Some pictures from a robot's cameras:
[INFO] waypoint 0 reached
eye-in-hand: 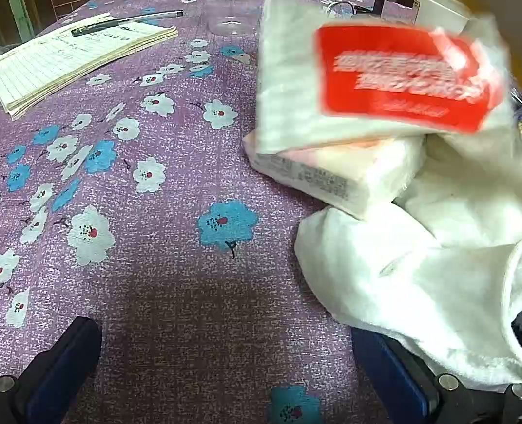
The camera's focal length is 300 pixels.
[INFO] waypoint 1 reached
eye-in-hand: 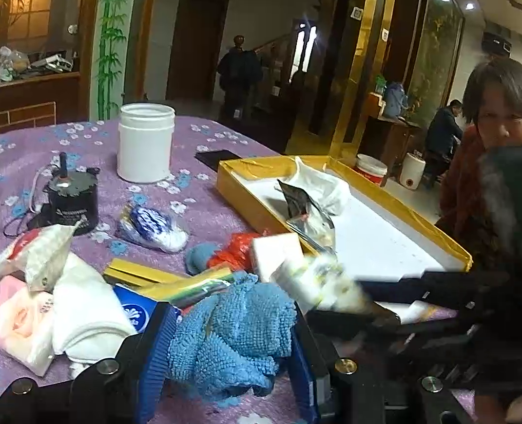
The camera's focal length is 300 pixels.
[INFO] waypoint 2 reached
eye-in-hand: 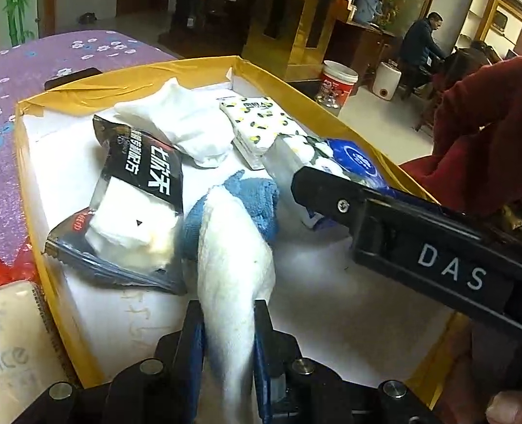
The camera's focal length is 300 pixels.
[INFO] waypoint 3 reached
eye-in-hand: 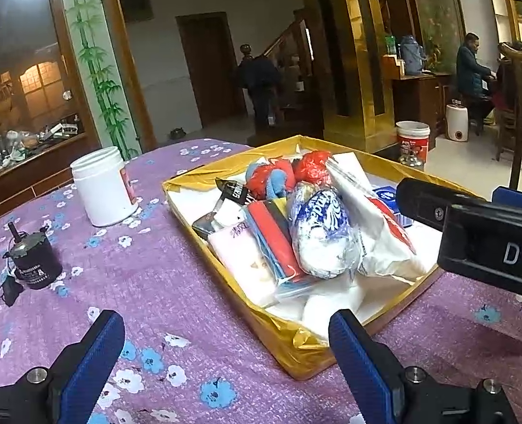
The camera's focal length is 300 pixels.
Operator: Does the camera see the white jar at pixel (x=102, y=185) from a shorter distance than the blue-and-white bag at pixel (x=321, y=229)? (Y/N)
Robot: N
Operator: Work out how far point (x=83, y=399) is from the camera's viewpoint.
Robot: ~62 mm
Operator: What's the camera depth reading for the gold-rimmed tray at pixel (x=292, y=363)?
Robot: ~161 mm
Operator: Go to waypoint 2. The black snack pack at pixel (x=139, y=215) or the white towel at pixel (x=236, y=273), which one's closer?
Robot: The white towel
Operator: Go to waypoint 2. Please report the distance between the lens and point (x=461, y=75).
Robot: ~2229 mm
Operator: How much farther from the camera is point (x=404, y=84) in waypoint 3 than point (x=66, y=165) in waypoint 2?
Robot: 2117 mm
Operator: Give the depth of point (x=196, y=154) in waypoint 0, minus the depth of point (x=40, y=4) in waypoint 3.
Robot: -686 mm
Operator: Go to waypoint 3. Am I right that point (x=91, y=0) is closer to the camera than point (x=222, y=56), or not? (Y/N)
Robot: Y
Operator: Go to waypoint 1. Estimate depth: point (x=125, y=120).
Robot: ~378 mm
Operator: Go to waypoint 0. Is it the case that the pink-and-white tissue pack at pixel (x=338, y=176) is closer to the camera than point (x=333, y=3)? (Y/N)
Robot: Y
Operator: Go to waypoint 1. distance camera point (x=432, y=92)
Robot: ~3560 mm
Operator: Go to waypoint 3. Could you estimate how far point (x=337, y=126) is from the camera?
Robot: ~2258 mm
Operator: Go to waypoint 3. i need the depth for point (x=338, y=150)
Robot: ~409 mm
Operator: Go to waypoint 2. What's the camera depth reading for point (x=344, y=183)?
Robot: ~120 mm
